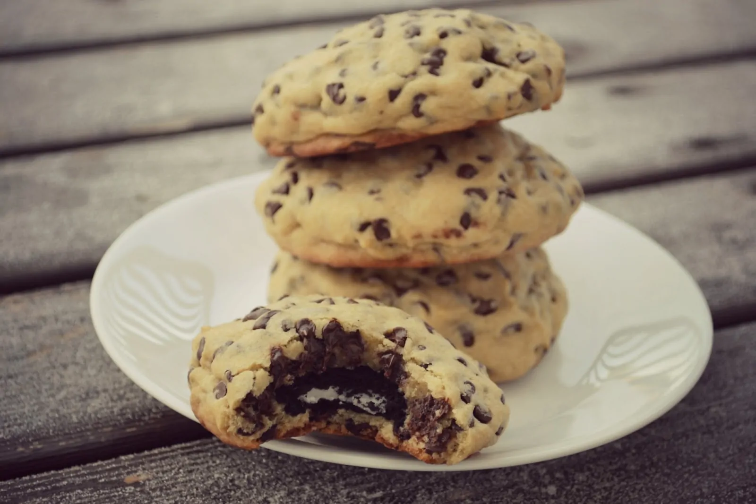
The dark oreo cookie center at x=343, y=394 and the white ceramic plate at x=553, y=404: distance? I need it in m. about 0.067 meters
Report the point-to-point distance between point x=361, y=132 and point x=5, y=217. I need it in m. about 0.189 meters
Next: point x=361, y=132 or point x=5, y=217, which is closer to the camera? point x=361, y=132
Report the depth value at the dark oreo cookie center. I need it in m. about 0.311 meters
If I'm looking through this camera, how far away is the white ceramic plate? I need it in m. about 0.342 meters
